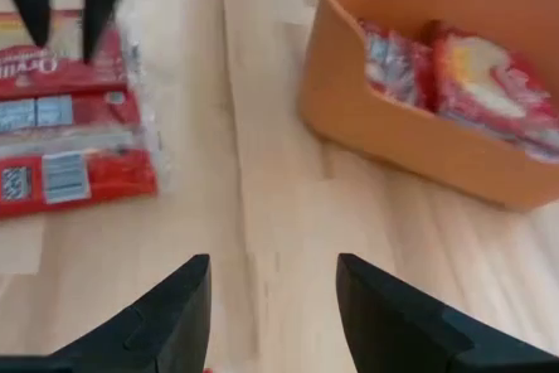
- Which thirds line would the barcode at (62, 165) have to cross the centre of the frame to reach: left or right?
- right
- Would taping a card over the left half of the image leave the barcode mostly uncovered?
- no
